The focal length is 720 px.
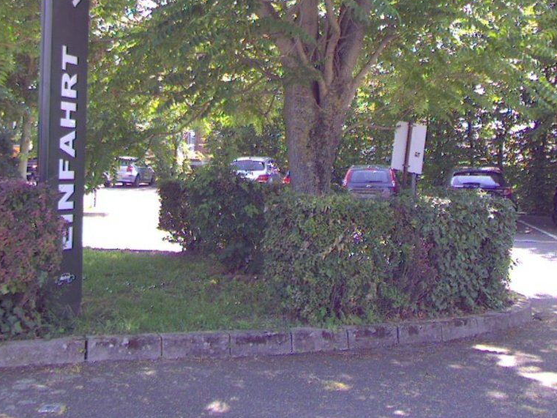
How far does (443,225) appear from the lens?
21.4ft

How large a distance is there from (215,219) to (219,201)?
22 cm

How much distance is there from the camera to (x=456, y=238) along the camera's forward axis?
6.65m

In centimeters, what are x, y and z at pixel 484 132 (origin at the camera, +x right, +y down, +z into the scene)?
(655, -237, 2361)

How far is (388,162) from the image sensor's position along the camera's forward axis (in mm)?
9289

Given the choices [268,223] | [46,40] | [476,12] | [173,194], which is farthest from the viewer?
[173,194]

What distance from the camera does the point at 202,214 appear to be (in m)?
7.57

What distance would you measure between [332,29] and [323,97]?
876 mm

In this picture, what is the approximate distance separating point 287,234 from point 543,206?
17.1 metres

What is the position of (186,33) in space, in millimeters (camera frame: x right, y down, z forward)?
(-832, -1511, 6297)

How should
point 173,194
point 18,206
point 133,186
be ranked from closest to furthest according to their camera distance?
point 18,206
point 173,194
point 133,186

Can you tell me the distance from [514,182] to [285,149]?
48.7ft

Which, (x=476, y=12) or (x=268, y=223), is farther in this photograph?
(x=476, y=12)

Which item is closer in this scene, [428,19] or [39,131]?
[39,131]

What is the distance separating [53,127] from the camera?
18.1 ft

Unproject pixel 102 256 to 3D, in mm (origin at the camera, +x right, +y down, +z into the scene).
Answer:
(-2258, 575, 9109)

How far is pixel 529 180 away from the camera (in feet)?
68.3

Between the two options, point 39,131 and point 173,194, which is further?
point 173,194

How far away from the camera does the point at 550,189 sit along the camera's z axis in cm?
2067

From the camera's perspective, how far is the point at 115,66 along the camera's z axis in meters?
9.53

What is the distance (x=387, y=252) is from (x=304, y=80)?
2.28 metres

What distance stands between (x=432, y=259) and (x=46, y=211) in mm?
3393

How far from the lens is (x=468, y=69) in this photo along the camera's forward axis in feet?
28.5
